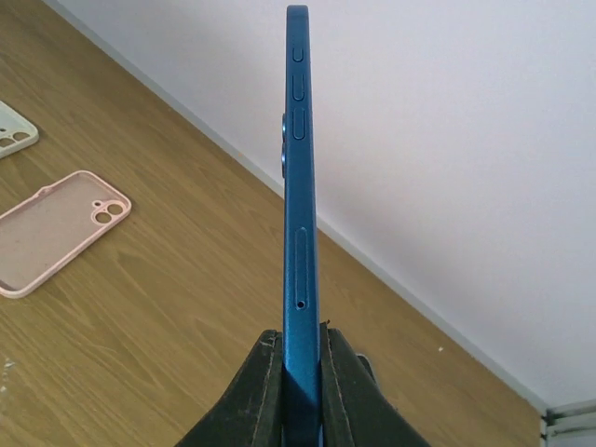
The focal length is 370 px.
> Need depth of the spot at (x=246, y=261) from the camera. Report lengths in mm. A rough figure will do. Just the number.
454
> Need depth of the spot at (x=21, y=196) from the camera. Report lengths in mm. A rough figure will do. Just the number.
380
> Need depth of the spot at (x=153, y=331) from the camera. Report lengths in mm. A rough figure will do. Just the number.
360
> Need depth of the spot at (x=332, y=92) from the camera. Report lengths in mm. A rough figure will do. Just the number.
451
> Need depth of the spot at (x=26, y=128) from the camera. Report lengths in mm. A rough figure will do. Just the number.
423
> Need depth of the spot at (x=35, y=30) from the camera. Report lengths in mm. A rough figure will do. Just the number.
525
